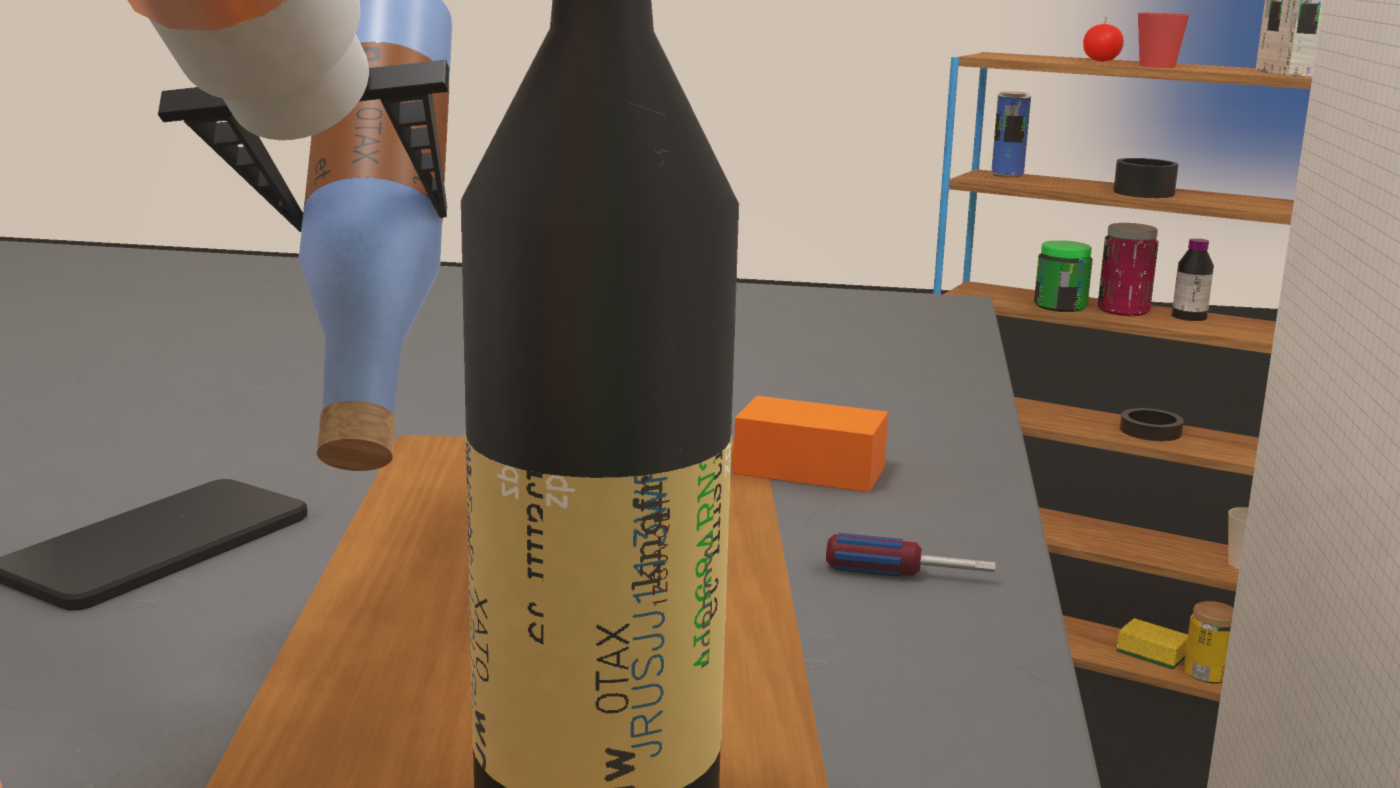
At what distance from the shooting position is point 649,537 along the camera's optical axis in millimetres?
453

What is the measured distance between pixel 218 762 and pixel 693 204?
0.31 m

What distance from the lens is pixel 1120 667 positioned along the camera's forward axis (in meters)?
2.39

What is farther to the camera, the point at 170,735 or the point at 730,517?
the point at 730,517

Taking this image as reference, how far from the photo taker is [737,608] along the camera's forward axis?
0.71m

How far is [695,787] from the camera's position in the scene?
49.5cm

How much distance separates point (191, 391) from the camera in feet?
3.37

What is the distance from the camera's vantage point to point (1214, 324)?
225.4 centimetres

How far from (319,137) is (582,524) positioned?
10.86 inches

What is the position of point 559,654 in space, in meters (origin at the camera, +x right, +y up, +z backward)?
(-0.045, -0.083, -0.461)

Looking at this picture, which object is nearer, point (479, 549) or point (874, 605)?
point (479, 549)

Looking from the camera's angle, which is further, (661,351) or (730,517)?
(730,517)

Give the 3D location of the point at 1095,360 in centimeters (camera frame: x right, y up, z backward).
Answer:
(115.6, 9.8, -424.6)

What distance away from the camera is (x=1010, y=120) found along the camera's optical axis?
2.33 meters

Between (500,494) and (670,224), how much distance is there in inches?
4.01

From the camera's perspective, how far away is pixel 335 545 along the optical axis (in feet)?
2.54

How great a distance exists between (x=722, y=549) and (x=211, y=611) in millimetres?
327
